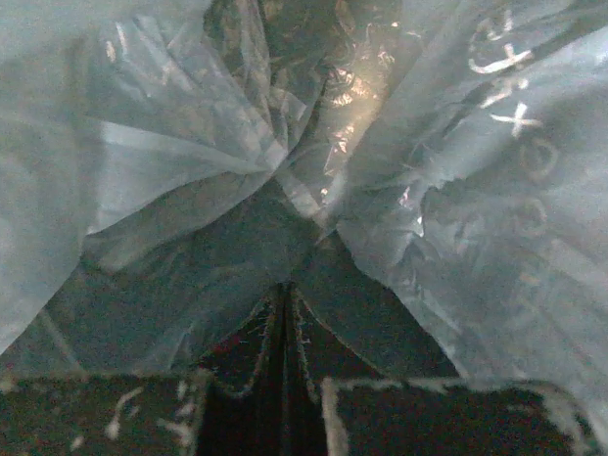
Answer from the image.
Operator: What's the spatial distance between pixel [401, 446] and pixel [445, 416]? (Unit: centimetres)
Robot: 0.4 cm
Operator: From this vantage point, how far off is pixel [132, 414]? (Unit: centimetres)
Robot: 3.1 cm
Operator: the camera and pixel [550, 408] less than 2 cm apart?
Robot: no
